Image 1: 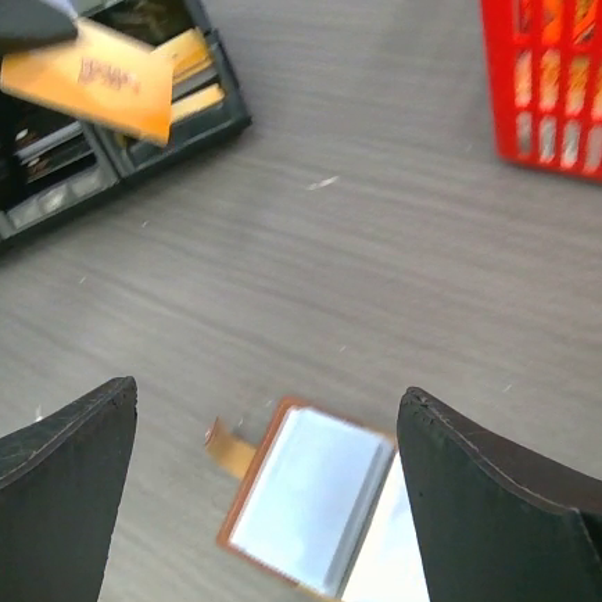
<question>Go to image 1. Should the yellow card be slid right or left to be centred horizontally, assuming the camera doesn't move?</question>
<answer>Right.</answer>
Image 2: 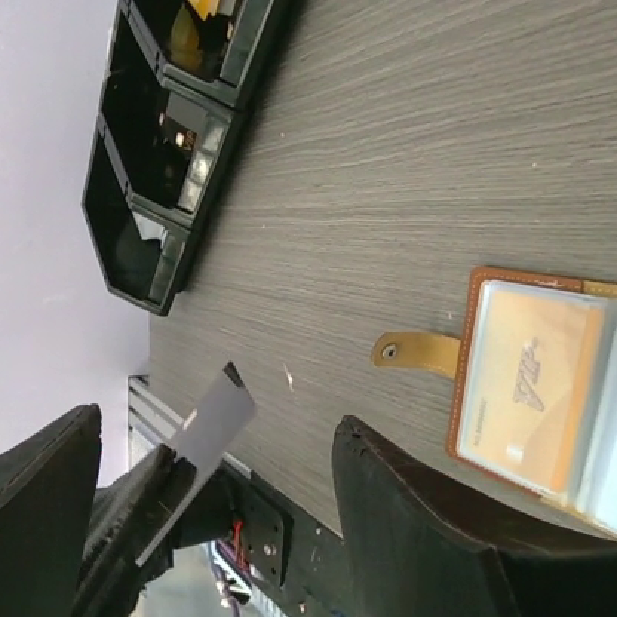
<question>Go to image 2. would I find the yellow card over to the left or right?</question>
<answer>Right.</answer>
